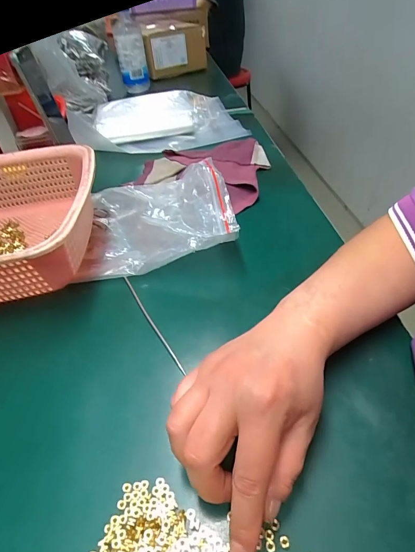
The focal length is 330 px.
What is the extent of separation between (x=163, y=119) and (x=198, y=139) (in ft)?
0.285

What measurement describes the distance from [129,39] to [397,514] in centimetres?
108.6

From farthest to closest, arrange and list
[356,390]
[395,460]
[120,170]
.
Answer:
[120,170] → [356,390] → [395,460]

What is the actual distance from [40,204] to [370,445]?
1.547 ft

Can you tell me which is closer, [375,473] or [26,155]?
[375,473]

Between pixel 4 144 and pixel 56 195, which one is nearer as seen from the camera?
pixel 56 195

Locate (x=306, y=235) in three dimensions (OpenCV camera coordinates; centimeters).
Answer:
(12.0, -5.0, 39.8)

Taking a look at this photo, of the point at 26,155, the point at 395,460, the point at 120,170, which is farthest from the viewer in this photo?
the point at 120,170

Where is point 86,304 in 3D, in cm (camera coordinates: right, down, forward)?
(-12.8, 3.0, 34.9)

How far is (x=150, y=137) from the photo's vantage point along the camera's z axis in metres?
0.622

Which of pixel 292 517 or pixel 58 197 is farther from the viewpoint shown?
pixel 58 197

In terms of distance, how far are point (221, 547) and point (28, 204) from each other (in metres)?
0.459

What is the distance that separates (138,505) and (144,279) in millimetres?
211

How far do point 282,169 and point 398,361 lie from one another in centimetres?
34.9

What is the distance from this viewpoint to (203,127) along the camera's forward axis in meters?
0.639

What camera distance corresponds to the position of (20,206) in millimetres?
464

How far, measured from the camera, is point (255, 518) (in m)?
0.172

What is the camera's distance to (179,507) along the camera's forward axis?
20.7 centimetres

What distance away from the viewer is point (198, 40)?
1.089 metres

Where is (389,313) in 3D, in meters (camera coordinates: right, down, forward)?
(0.150, 0.031, 0.271)

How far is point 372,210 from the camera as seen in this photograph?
1.530 meters

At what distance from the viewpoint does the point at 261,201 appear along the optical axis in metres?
0.444

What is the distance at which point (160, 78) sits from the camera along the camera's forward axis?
3.495ft
